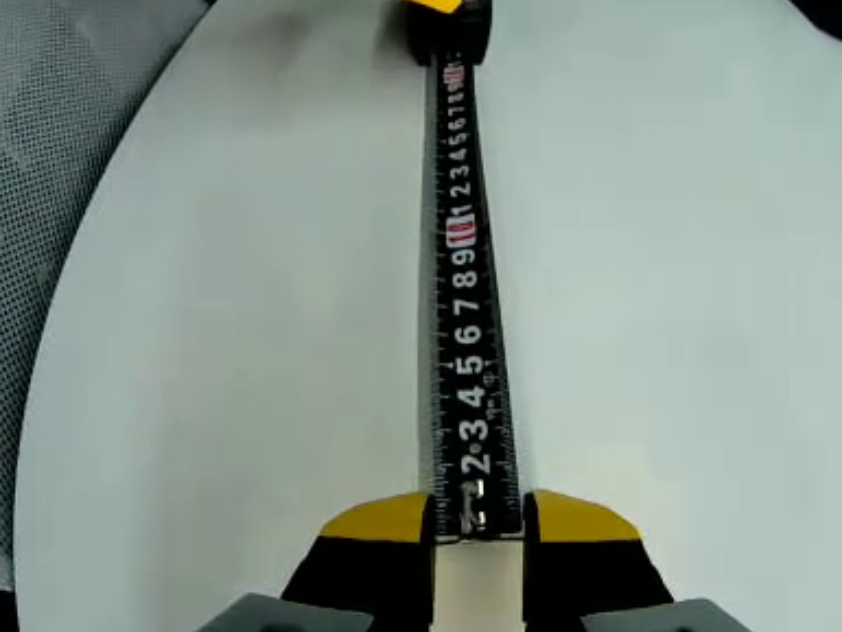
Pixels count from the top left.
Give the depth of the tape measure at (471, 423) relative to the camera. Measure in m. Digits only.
0.120
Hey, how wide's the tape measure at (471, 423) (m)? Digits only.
0.022
